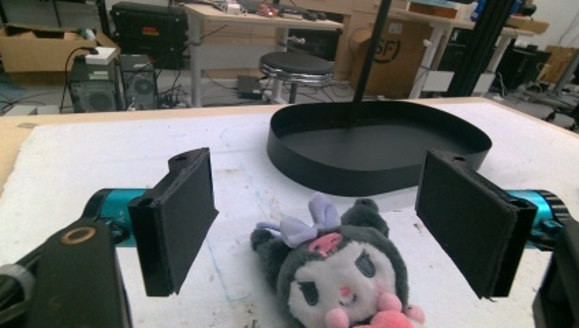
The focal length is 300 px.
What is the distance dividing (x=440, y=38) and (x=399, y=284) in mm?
2338

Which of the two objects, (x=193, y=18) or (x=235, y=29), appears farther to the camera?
(x=235, y=29)

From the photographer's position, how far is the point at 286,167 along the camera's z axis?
28.8cm

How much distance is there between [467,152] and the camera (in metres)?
0.394

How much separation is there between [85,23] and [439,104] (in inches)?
108.67

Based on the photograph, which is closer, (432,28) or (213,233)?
(213,233)

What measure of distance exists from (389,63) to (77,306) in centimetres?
271.2

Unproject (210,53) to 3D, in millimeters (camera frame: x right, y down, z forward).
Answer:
(-463, -647, 1738)

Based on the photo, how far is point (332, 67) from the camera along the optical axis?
1226mm

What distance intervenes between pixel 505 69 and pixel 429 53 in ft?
6.754

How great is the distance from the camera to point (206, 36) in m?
1.690

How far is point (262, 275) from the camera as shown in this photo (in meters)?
0.192

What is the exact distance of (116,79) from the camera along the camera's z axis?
129.7cm

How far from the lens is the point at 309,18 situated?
1.525 metres

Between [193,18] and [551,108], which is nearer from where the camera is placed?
[193,18]

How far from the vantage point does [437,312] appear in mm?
187

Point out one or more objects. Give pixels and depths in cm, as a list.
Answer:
- plush toy (342, 269): 13.2 cm

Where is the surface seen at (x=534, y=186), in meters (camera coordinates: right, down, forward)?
(0.291, 0.027, 0.349)
